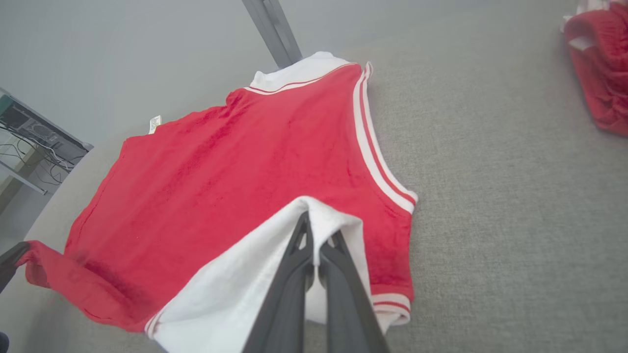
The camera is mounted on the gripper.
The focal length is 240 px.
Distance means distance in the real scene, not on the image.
- What's the length of the vector from pixel (228,293) to pixel (575,113)?
- Straight-line distance, pixel (228,293) to pixel (575,113): 25.2cm.
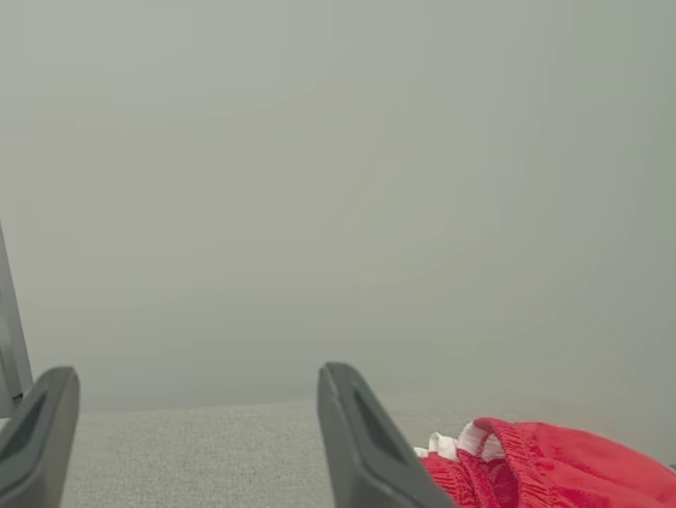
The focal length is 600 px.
- What's the length of the vector from pixel (192,385) to pixel (341,298)?
- Straight-line distance, pixel (192,385) to pixel (341,298): 22.1cm.
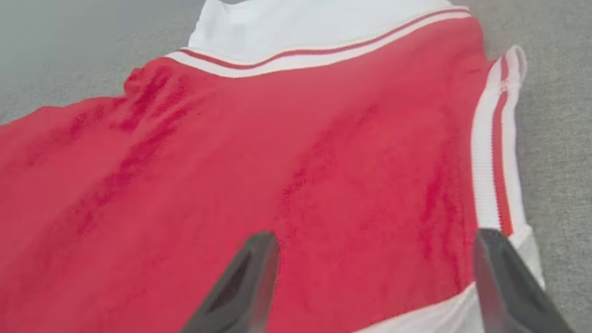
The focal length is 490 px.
- What's the length of the vector from pixel (188,200) to pixel (77,130)?
- Straight-line distance, pixel (188,200) to pixel (77,130): 10.2cm.
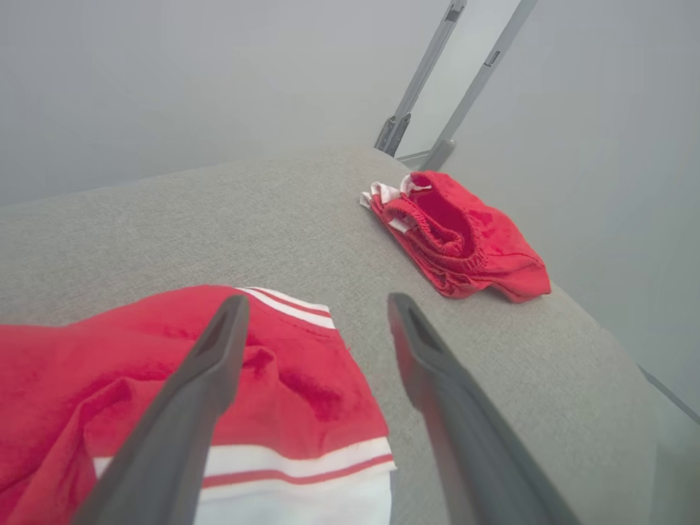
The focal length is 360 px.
- What's the length of the vector from pixel (449,323) to pixel (571,435)?
- Straight-line distance, pixel (449,323) to pixel (571,435): 12.6cm.
